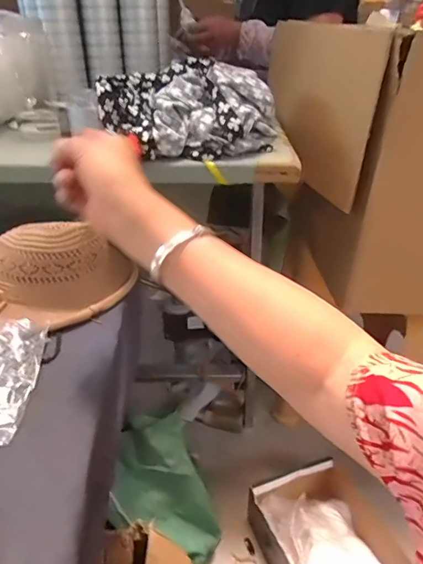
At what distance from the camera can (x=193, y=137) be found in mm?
576

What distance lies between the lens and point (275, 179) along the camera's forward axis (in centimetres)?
57.5

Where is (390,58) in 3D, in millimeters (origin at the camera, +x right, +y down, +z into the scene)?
(198, -247, 488)

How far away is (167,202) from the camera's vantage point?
360 mm

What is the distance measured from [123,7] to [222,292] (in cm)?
65.1

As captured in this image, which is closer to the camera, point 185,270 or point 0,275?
point 185,270

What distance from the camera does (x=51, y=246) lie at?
550 millimetres

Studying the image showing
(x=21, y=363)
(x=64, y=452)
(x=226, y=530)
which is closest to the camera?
(x=64, y=452)

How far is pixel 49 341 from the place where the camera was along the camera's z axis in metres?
0.550

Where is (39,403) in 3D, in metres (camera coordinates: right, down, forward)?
(-0.182, 0.129, 0.467)

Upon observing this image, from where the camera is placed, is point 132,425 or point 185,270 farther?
point 132,425

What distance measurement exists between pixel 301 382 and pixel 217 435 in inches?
30.50

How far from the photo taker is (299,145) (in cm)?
70.4

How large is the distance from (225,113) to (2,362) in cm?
40.3

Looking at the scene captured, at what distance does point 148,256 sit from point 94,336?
23.2 cm

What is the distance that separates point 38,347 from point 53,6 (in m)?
0.558

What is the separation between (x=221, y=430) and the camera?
1055 mm

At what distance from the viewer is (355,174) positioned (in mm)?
587

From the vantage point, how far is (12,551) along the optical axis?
1.125ft

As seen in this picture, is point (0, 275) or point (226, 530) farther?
point (226, 530)

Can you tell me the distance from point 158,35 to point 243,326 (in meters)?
0.674

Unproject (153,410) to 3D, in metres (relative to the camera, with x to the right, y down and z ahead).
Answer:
(-0.143, 0.314, 1.080)

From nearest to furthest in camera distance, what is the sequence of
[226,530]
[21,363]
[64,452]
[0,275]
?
[64,452] < [21,363] < [0,275] < [226,530]
